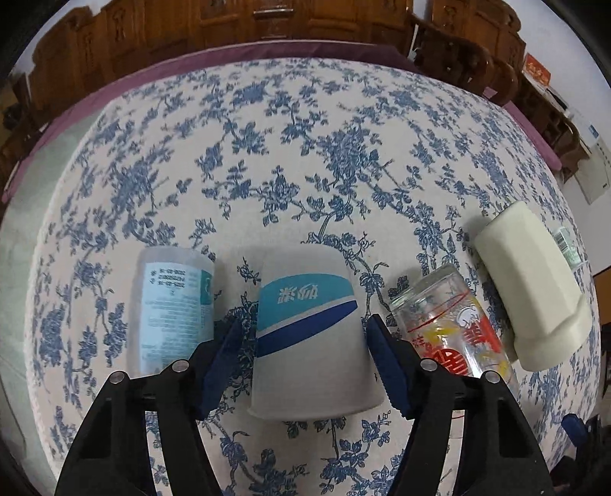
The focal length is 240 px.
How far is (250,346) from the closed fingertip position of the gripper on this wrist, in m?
0.048

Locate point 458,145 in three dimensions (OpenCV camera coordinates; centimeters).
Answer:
(21.3, -15.9, 24.7)

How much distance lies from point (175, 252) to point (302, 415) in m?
0.106

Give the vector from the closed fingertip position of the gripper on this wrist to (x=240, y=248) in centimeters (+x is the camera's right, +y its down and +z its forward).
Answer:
(-4.9, -4.3, 4.3)

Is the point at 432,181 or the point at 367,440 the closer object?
the point at 367,440

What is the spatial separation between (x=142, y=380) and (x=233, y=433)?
97 millimetres

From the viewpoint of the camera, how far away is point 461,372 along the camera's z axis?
98 millimetres

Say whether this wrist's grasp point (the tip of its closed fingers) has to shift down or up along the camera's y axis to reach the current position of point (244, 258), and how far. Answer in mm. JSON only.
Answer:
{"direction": "up", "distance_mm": 36}

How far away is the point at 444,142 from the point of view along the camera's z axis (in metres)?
0.245

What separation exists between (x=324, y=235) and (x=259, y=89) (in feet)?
0.804

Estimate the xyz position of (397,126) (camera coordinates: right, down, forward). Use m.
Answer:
(0.116, -0.168, 0.245)

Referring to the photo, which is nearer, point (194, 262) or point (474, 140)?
point (194, 262)

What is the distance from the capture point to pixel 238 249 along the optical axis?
0.173m

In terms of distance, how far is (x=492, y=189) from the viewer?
0.730 feet

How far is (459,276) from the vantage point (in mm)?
123

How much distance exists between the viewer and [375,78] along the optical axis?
30.0 cm

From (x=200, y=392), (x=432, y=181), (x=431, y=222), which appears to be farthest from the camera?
(x=432, y=181)

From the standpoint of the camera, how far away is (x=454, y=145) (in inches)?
9.69

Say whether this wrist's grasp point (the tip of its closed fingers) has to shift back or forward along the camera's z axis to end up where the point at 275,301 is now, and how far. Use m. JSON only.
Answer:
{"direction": "back", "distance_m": 0.026}

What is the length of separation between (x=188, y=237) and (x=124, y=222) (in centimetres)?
8.3

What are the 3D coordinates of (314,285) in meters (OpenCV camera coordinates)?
(0.004, 0.012, 0.105)

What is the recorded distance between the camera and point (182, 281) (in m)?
0.115

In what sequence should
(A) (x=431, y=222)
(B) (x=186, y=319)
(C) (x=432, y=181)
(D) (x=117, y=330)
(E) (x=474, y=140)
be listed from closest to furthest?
(B) (x=186, y=319) → (D) (x=117, y=330) → (A) (x=431, y=222) → (C) (x=432, y=181) → (E) (x=474, y=140)

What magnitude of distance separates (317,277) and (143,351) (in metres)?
0.098

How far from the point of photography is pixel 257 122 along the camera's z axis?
0.230m

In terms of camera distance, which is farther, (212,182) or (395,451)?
(212,182)

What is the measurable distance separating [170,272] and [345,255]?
0.122 m
